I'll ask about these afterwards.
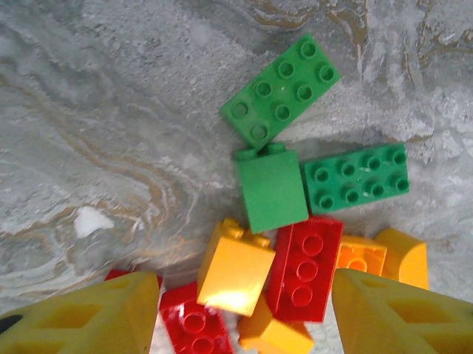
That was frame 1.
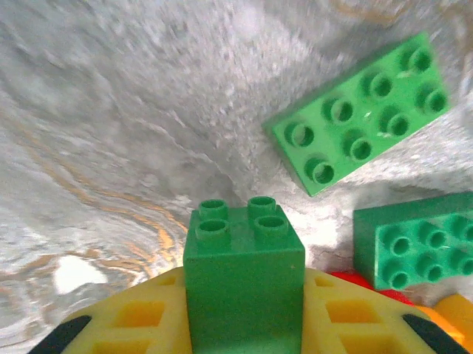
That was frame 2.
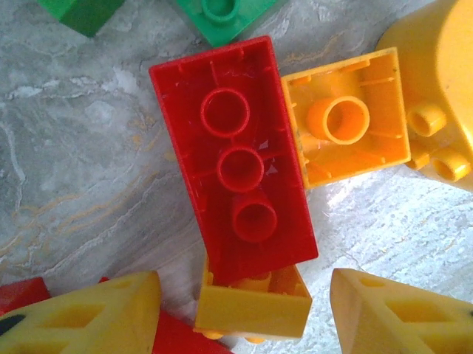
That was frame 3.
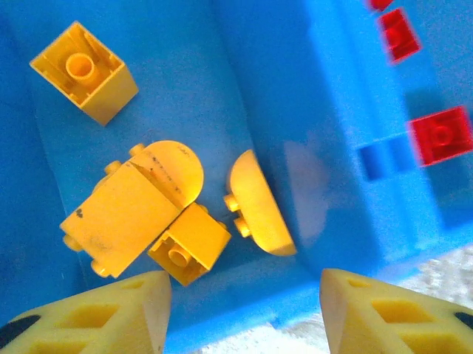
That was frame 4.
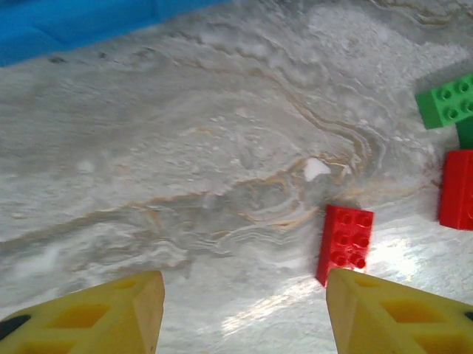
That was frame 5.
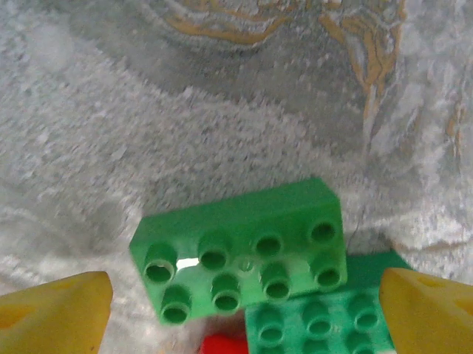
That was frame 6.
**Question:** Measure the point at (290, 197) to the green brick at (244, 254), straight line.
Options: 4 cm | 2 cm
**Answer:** 2 cm

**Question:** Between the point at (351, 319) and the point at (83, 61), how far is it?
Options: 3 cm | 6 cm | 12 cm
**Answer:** 12 cm

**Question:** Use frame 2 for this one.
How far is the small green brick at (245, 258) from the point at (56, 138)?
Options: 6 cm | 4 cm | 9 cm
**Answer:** 9 cm

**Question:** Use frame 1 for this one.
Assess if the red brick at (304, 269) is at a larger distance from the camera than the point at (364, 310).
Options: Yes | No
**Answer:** Yes

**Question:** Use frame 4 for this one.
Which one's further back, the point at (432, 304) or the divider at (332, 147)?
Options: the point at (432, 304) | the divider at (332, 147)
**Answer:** the divider at (332, 147)

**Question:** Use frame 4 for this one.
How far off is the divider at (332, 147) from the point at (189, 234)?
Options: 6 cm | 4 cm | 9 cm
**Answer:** 9 cm

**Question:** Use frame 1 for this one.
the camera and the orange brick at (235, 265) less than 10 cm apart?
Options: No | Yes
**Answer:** No

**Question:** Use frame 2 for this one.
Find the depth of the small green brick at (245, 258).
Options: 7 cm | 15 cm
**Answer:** 7 cm

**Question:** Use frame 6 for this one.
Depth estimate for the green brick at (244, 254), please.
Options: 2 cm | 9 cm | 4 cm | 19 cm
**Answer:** 9 cm

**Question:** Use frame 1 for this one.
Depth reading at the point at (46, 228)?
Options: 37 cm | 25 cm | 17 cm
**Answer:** 17 cm

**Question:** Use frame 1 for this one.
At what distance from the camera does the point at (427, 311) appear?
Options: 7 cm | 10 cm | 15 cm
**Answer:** 7 cm

